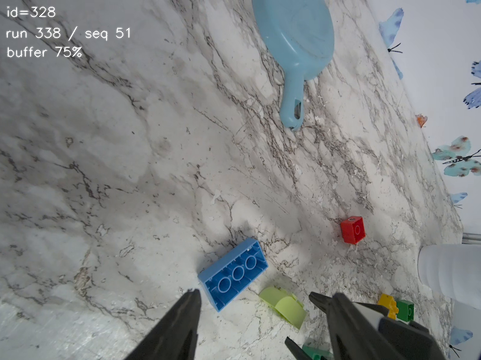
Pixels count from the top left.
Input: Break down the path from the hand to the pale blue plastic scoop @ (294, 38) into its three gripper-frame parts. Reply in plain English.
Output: To get to the pale blue plastic scoop @ (294, 38): 1.6 inches right, 5.0 inches up and 9.4 inches forward.
